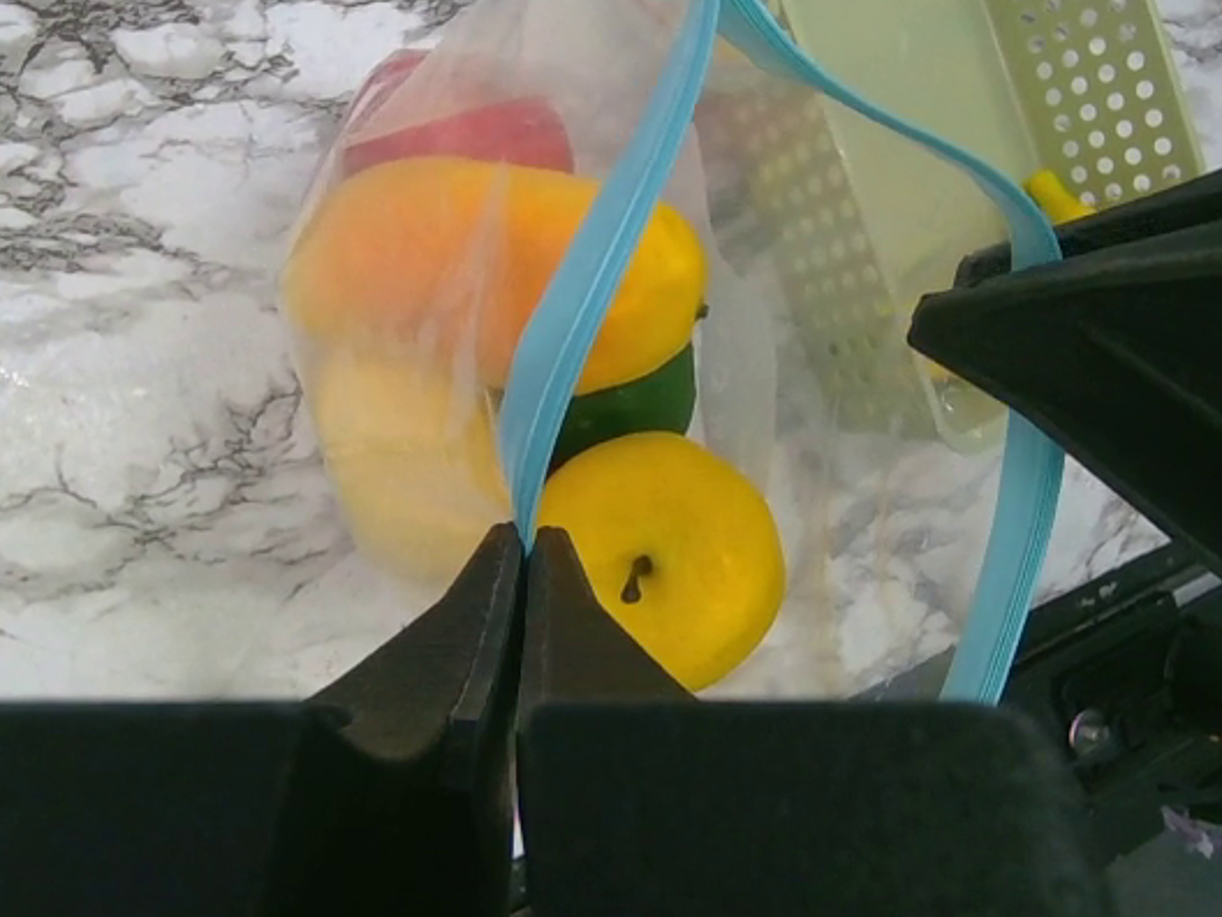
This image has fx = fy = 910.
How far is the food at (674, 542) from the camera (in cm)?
25.0
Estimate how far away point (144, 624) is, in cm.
35.0
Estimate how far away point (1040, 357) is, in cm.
17.5
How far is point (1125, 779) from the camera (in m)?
0.52
